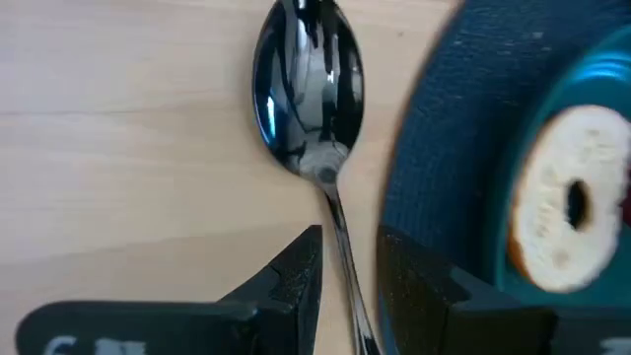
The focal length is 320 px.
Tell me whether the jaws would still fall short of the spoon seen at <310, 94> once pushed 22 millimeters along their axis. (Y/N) Y
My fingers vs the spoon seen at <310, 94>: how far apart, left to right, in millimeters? Estimate: 14 millimeters left.
